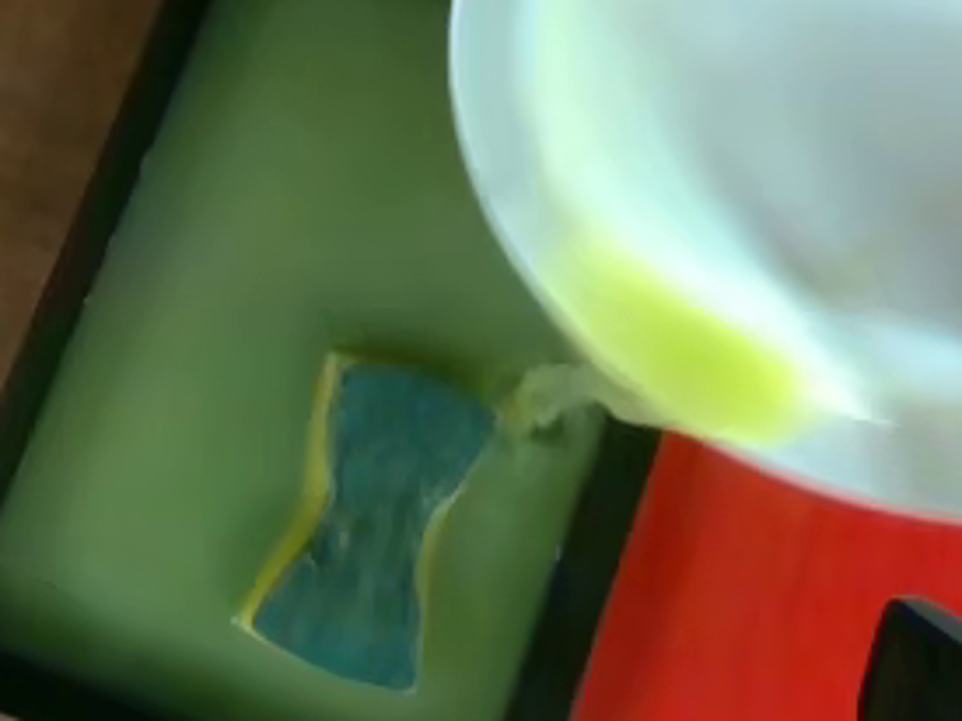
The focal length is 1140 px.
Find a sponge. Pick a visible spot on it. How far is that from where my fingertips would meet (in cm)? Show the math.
Where the fingertips would meet: pixel (303, 670), depth ≈ 9.5 cm
Sponge: pixel (400, 428), depth ≈ 36.1 cm
Ahead = object depth − fingertip depth = 36.1 − 9.5 = 26.6 cm
Right of the fingertips ≈ 2.8 cm
Down from the fingertips ≈ 1.7 cm
Total distance = √(ahead² + right² + down²) = √(26.6² + 2.8² + 1.7²) = 26.8 cm
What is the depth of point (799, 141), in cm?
24.6
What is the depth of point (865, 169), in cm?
24.4
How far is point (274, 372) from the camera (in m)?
0.37
